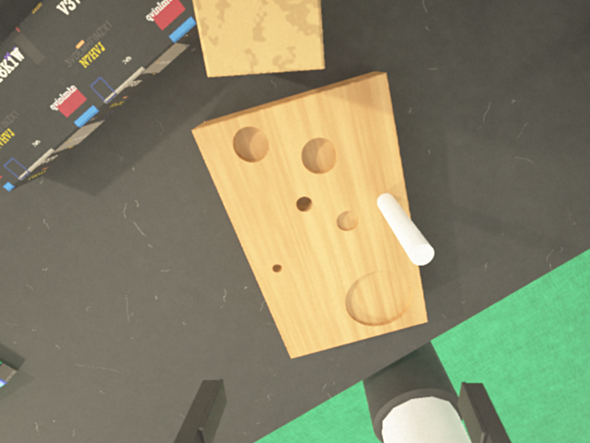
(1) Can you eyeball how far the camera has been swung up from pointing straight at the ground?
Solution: 24°.
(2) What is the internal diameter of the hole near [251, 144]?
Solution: 20 millimetres.
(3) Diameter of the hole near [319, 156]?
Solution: 21 millimetres.
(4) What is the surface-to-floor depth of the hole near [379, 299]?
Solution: 4 millimetres.
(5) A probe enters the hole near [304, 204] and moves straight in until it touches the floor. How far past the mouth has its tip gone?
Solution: 12 millimetres.
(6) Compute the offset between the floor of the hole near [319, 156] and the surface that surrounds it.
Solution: 7 millimetres.
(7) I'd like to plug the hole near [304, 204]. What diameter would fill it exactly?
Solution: 10 millimetres.
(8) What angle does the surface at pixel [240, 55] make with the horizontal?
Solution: 0°.
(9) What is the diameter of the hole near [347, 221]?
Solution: 14 millimetres.
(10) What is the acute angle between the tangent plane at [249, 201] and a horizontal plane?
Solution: 0°.
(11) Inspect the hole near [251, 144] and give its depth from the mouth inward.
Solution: 7 millimetres.
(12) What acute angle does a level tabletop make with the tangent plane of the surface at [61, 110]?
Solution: 0°.
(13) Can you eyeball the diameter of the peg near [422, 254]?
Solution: 11 millimetres.
